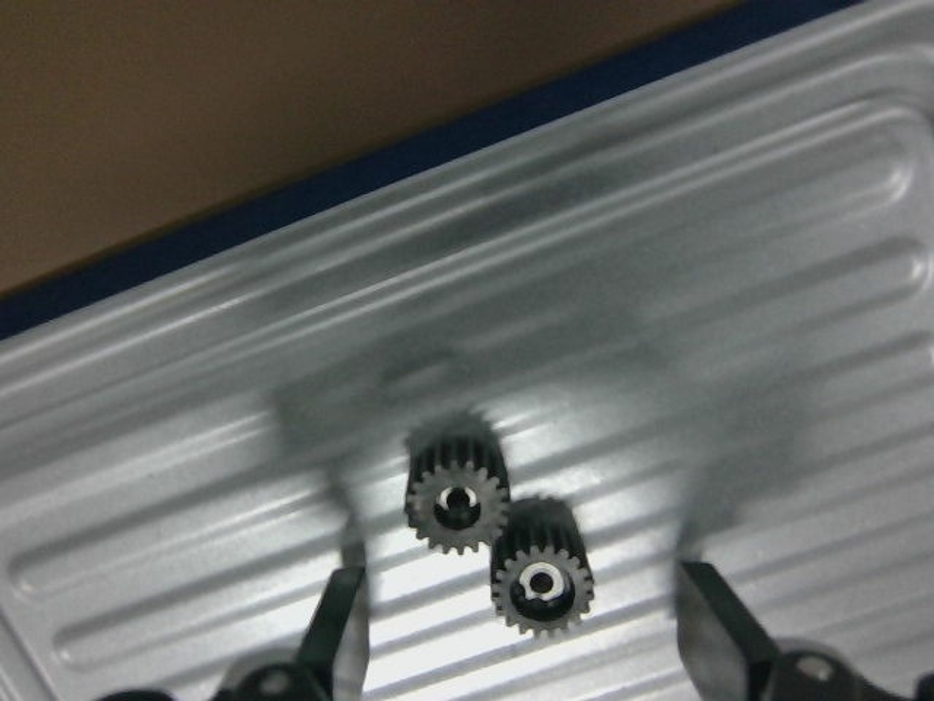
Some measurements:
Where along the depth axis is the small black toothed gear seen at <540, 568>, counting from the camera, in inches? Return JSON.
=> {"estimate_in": 5.6}
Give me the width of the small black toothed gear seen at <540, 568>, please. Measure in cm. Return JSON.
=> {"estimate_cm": 2.0}
